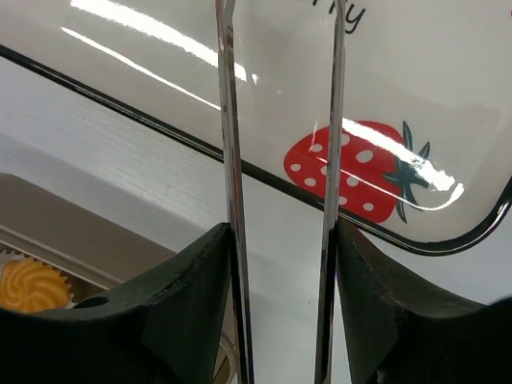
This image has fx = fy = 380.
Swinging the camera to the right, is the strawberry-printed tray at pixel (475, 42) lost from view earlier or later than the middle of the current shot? Later
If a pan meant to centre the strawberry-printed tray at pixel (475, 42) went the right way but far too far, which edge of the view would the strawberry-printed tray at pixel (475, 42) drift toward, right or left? Left
